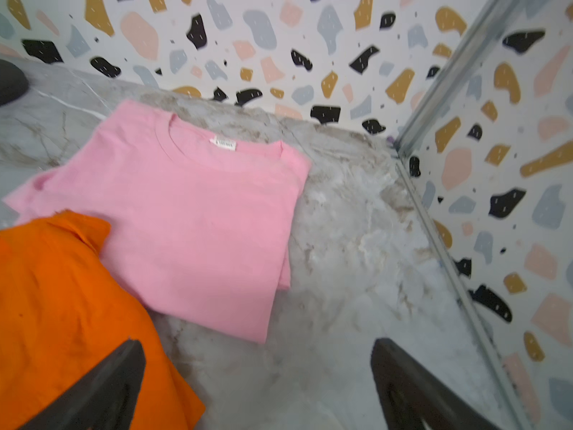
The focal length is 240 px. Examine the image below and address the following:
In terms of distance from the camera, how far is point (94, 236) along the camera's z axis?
17.9 centimetres

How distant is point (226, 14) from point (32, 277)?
0.391m

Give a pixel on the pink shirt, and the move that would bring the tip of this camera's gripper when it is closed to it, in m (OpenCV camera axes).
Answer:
[187,223], offset (-0.093, -0.041, 0.147)

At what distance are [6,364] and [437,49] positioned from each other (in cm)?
60.0

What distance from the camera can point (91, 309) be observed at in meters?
0.157

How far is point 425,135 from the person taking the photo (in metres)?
0.484

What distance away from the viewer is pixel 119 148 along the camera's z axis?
263 millimetres

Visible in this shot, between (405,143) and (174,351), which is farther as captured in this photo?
(405,143)

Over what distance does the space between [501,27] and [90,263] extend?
564 mm

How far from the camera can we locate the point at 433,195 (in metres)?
0.448

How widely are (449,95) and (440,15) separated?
11.2 centimetres

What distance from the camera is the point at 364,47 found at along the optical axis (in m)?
0.400

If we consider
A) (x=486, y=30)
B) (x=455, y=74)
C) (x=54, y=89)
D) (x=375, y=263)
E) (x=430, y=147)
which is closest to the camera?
(x=375, y=263)

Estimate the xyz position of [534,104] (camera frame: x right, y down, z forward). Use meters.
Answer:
(0.296, -0.125, 0.326)

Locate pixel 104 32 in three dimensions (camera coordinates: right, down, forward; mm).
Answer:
(-291, -272, 351)

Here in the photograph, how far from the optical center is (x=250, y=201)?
0.280m

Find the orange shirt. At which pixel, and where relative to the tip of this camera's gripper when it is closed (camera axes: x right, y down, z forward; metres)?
(14,306), offset (-0.179, 0.009, 0.052)

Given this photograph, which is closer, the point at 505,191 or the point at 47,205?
the point at 47,205

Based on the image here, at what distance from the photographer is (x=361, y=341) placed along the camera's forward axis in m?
0.227
